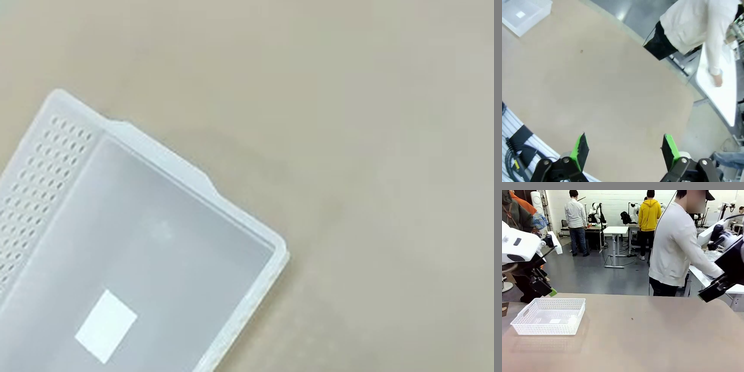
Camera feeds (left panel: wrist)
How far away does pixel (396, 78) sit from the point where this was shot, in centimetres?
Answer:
45 cm
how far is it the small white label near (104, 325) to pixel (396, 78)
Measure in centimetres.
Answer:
30 cm
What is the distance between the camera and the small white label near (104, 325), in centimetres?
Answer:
48 cm
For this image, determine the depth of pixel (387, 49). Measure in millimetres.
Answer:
458 mm
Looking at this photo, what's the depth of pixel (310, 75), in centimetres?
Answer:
47 cm
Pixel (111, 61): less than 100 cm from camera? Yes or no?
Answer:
yes
